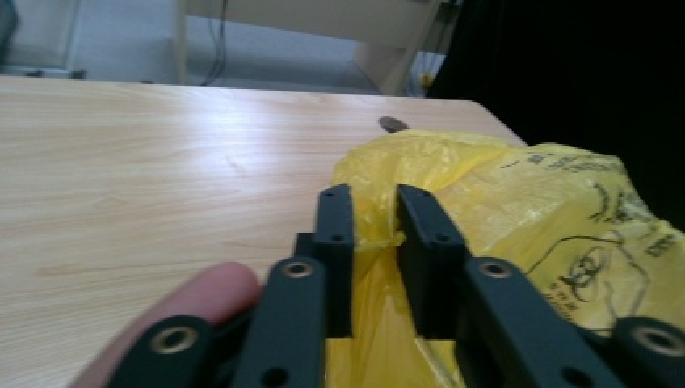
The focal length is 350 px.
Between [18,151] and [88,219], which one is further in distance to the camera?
[18,151]

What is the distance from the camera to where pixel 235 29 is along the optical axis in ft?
6.865

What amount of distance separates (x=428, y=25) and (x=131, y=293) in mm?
1884

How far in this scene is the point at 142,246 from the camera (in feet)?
0.842

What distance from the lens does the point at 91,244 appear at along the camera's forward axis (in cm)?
24.6

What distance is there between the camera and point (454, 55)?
151.5cm

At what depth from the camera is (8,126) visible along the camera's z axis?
0.985ft

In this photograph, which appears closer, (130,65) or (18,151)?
(18,151)

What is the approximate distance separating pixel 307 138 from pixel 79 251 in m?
0.250

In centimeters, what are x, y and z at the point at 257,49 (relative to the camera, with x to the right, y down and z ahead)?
(-48.6, -83.1, 200.3)

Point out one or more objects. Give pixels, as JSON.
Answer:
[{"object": "yellow bag", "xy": [516, 194]}]

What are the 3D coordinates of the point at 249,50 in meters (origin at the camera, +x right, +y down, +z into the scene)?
(-0.522, -0.806, 1.965)

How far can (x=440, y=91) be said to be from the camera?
160.2cm

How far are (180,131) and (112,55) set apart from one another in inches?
62.96

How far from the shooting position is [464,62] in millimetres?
1491

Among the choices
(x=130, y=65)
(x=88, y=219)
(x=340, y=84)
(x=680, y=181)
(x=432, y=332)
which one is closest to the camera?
(x=432, y=332)

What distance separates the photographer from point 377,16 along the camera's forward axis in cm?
164.8

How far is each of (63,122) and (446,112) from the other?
51.8 cm
